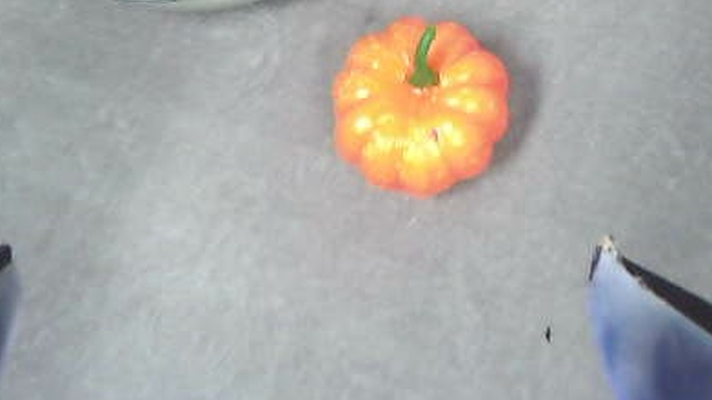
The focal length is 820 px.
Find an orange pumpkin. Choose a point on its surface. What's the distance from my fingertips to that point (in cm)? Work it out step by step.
Where the fingertips would meet: pixel (306, 268), depth ≈ 13.4 cm
Orange pumpkin: pixel (420, 93), depth ≈ 36.4 cm
Forward = object depth - fingertip depth = 36.4 - 13.4 = 23.0 cm
Right of the fingertips ≈ 5.1 cm
Down from the fingertips ≈ -3.3 cm
Distance = sqrt(forward^2 + right^2 + down^2) = sqrt(23.0^2 + 5.1^2 + (-3.3)^2) = 23.8 cm
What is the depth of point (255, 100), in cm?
44.0
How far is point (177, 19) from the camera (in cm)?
47.2
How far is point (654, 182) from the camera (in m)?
0.373
